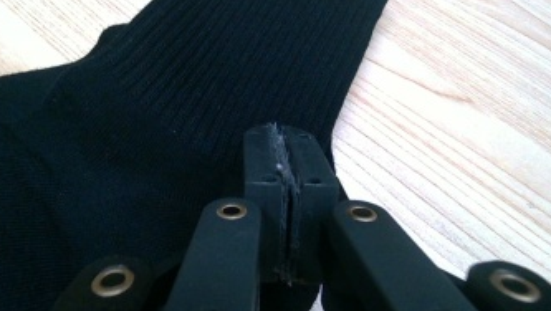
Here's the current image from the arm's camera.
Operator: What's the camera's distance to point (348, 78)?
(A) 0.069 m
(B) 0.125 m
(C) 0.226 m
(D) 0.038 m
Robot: (B) 0.125 m
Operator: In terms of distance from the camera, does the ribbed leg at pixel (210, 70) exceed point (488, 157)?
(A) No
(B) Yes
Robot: (A) No
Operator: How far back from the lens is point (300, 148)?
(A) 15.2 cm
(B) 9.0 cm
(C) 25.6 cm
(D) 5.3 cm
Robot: (B) 9.0 cm
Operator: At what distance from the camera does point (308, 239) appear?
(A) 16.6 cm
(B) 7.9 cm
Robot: (B) 7.9 cm
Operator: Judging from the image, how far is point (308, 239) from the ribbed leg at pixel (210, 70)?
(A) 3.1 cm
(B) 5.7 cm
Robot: (B) 5.7 cm
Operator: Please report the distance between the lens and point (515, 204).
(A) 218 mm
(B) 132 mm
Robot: (B) 132 mm
